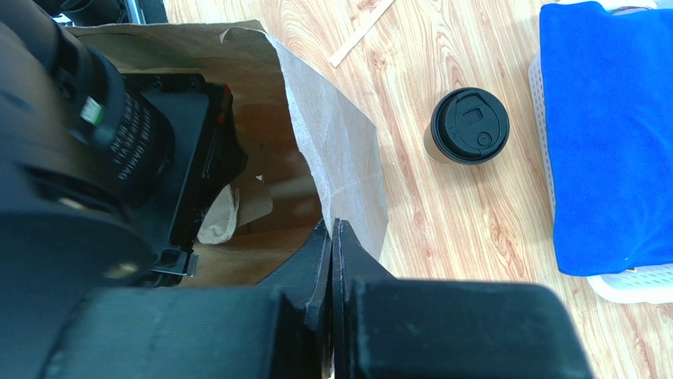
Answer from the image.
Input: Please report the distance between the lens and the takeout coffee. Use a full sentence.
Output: Relative to the camera, the takeout coffee sits at a depth of 37.5 centimetres.
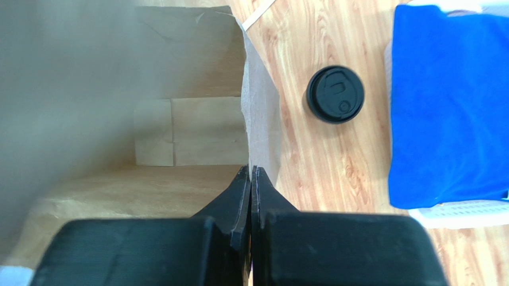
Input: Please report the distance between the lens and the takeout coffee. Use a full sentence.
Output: Relative to the camera, the takeout coffee sits at a depth of 37.7 centimetres.
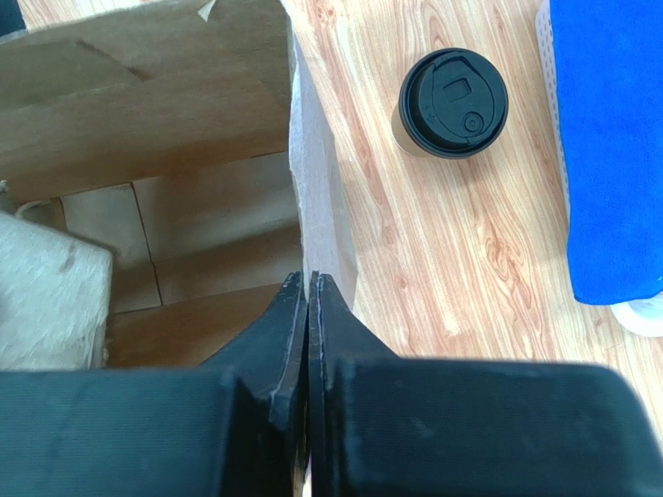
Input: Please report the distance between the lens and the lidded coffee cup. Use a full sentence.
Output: Relative to the camera, the lidded coffee cup sits at a depth of 37.5 centimetres.
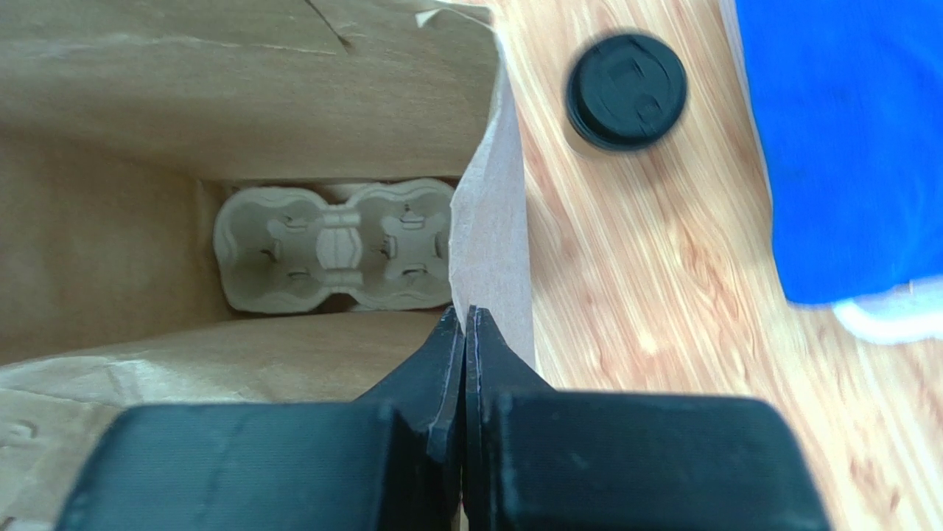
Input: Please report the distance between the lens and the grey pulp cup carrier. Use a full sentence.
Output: Relative to the camera, the grey pulp cup carrier sits at a depth of 40.8 centimetres.
